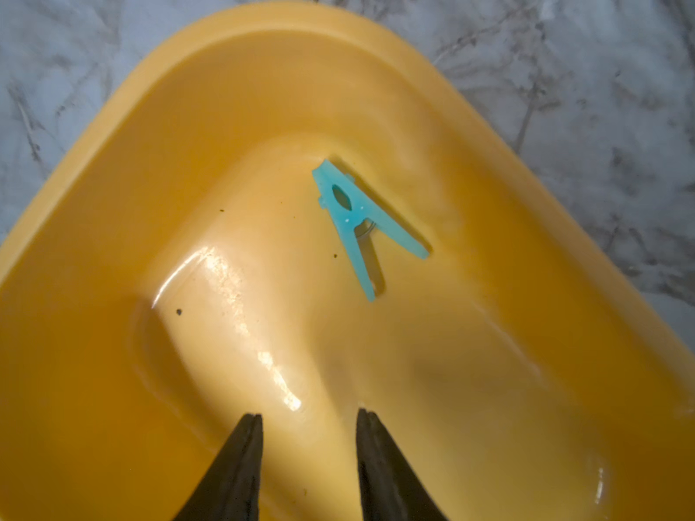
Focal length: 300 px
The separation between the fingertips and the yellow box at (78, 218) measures 9 centimeters.
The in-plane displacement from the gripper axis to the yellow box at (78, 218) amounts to 6 centimeters left and 6 centimeters up.
